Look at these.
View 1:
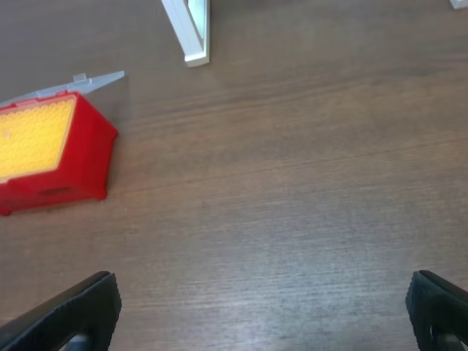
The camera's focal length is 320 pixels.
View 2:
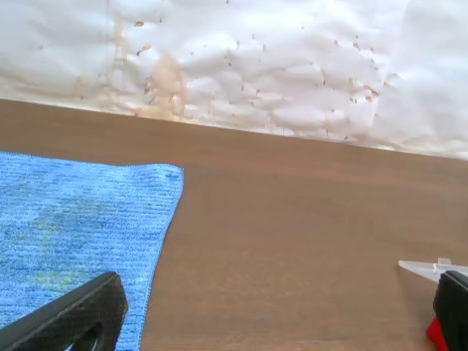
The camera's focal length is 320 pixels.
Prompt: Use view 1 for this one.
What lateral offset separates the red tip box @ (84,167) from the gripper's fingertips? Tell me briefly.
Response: Something like 16.0 cm to the left.

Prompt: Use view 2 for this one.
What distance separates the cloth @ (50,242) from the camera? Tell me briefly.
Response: Estimated at 30.7 cm.

